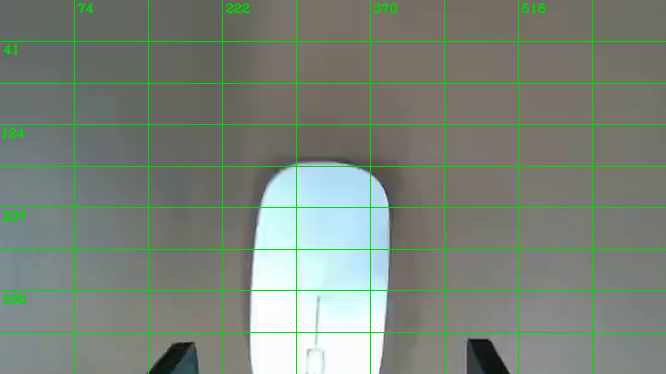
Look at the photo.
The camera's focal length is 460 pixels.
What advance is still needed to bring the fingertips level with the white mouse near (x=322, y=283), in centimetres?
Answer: approx. 4.4 cm
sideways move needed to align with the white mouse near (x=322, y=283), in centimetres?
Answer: 0.9 cm to the left
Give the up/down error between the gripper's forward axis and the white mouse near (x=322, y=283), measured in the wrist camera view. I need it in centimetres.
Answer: 0.6 cm up
